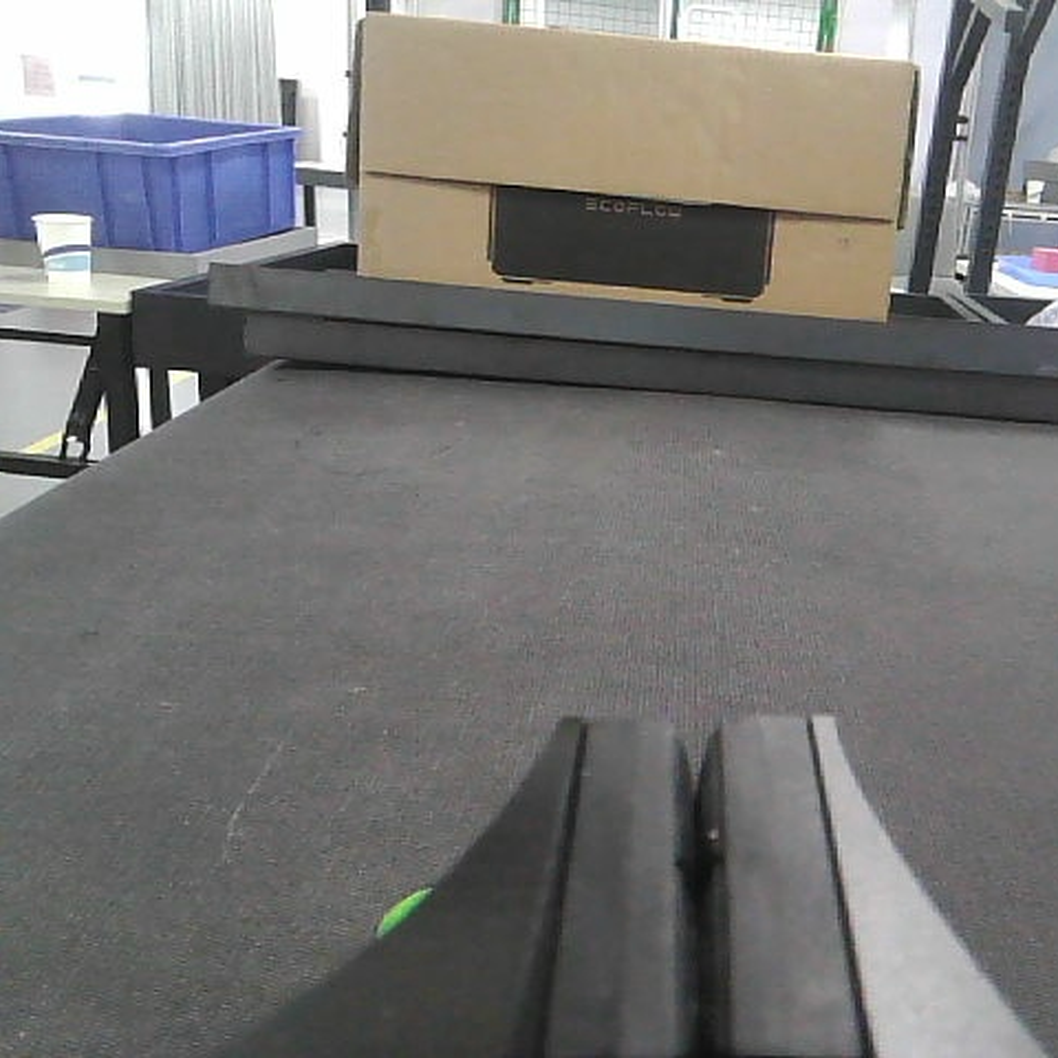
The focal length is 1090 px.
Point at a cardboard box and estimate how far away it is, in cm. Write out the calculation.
Pixel: (638, 164)
Endpoints: (358, 146), (907, 195)
Size in pixels = √((907 − 358)² + (195 − 146)²) = 551 px
Real size ≈ 45.8 cm
Depth = focal length × real size ÷ size in pixels = 1090 × 45.8 ÷ 551 = 90.6 cm
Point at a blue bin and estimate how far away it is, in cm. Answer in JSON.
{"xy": [148, 184], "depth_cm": 139.5}
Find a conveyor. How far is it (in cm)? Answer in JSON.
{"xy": [660, 549], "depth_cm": 60.6}
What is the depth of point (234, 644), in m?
0.474
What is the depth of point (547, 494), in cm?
67.5
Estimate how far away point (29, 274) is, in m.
1.370
